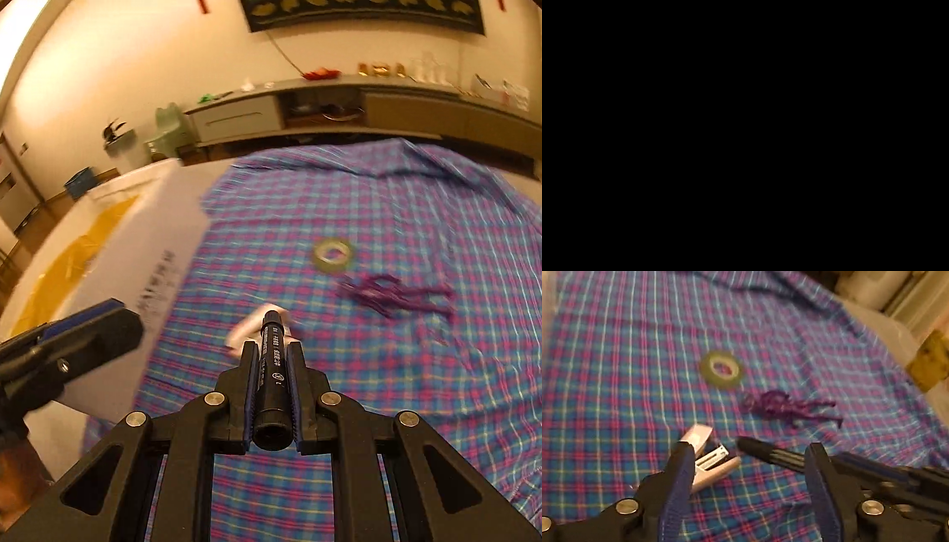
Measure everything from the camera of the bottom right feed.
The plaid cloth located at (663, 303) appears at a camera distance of 37 centimetres.
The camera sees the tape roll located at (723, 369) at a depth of 33 centimetres.
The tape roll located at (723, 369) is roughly 5 centimetres across.
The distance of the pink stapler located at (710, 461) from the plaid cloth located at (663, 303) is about 23 centimetres.
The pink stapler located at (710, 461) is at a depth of 22 centimetres.
